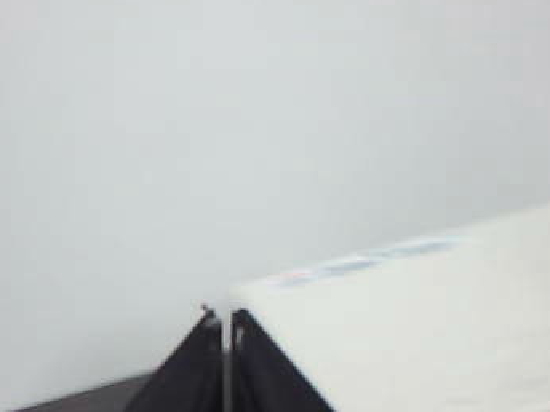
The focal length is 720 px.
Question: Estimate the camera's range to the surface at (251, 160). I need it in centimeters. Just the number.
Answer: 78.0

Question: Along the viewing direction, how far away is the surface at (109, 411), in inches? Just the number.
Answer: 30.0

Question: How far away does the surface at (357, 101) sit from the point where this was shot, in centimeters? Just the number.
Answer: 80.1

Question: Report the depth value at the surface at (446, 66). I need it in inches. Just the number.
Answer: 32.5

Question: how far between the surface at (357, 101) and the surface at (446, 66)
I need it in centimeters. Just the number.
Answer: 11.4

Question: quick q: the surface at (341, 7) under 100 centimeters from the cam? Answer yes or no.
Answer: Yes.

